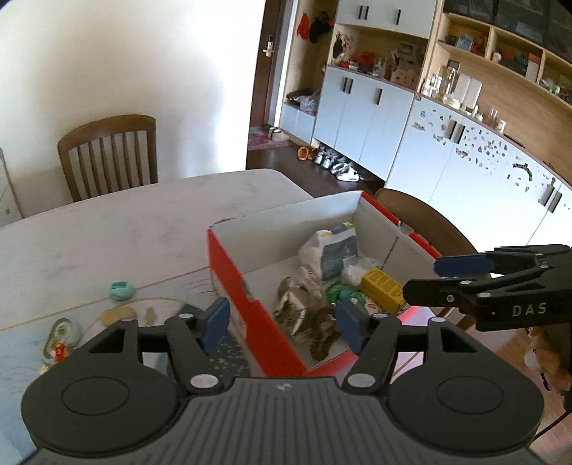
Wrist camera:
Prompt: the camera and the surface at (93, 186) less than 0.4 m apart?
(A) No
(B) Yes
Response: A

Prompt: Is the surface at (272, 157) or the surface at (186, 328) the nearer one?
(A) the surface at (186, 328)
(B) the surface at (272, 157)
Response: A

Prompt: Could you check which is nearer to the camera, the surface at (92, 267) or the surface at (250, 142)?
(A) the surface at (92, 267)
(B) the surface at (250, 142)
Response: A

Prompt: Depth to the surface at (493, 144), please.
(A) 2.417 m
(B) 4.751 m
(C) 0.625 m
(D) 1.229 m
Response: D

